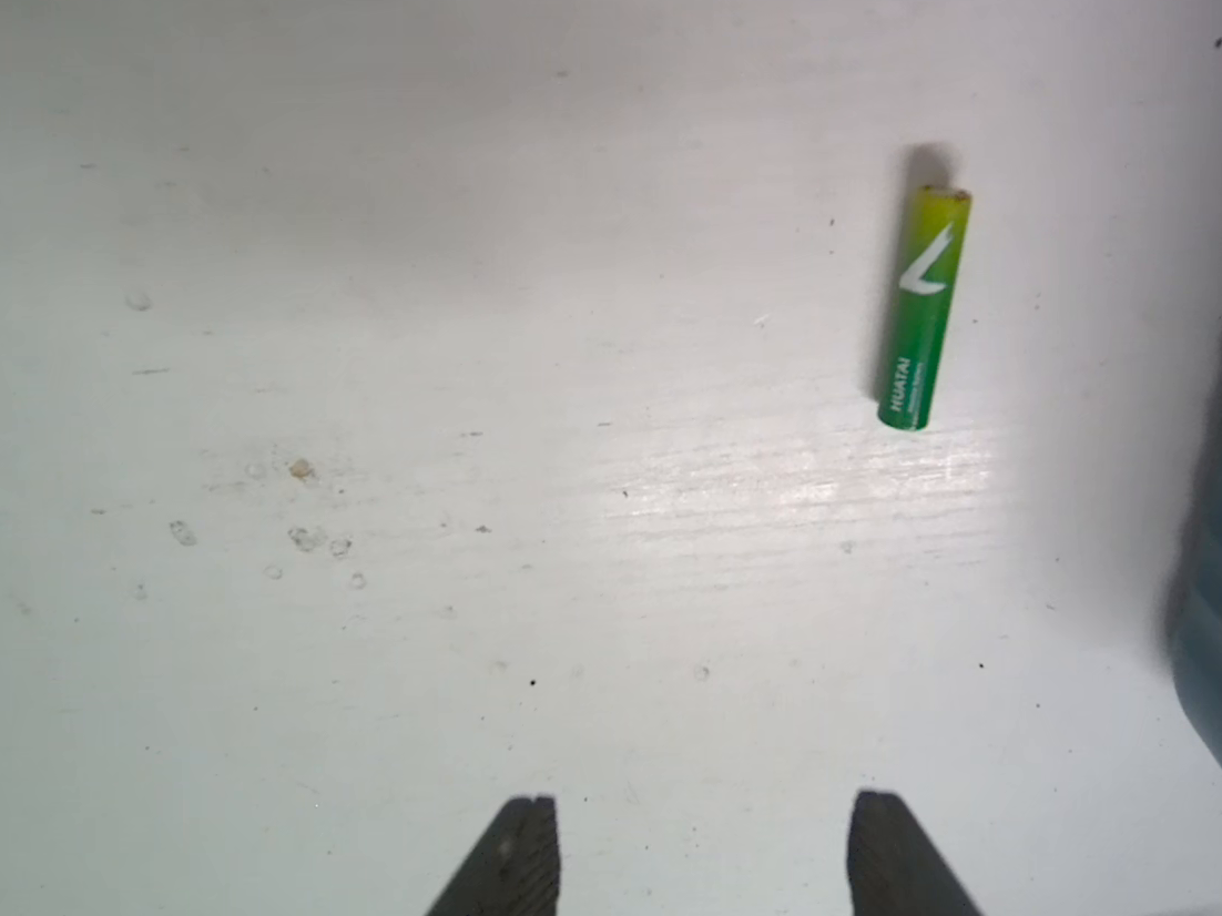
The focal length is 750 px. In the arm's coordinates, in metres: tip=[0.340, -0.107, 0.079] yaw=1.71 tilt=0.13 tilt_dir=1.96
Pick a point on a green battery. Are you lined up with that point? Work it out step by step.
Green battery: at (924, 304)
Where the gripper would land: (672, 518)
Offset right in the picture ≈ 0.047 m
Offset up in the picture ≈ 0.045 m
Picture right, in the arm's axes = (cos(yaw), sin(yaw)) = (cos(1.71), sin(1.71)) = (-0.139, 0.990)
Picture up, in the arm's axes = (-sin(yaw), cos(yaw)) = (-0.990, -0.139)
Move = offset right * picture right + offset up * picture up = 0.047 * (-0.139, 0.990) + 0.045 * (-0.990, -0.139) = (-0.051, 0.040) m
Goal = tip + move = (0.340, -0.107) + (-0.051, 0.040) = (0.289, -0.067) m
Length of the move = sqrt((-0.051)^2 + 0.040^2) = 0.065 m
Lined up (within 0.02 m)? 0.065 >= 0.02, so no
